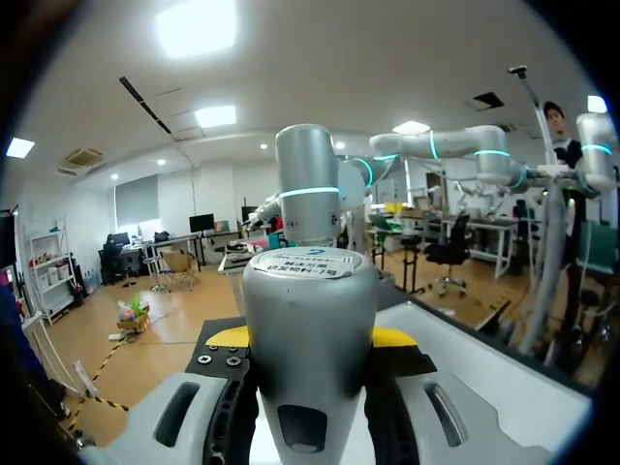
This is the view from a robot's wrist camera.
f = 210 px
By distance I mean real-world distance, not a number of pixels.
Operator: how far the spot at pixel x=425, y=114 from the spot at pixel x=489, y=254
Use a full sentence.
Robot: The spot at pixel x=489, y=254 lies at a distance from the spot at pixel x=425, y=114 of about 2.64 meters.
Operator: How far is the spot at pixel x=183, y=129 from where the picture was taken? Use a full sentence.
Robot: As far as I can tell, the spot at pixel x=183, y=129 is 2.47 meters from the camera.
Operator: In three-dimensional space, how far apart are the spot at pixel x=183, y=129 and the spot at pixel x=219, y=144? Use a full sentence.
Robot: Going straight from the spot at pixel x=183, y=129 to the spot at pixel x=219, y=144 covers 0.96 meters.
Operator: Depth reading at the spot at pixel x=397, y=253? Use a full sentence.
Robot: The picture puts the spot at pixel x=397, y=253 at a depth of 3.94 meters.
